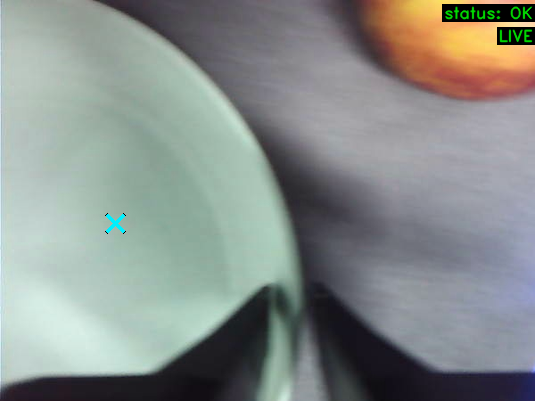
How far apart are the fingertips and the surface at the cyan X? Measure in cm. 7.2 cm
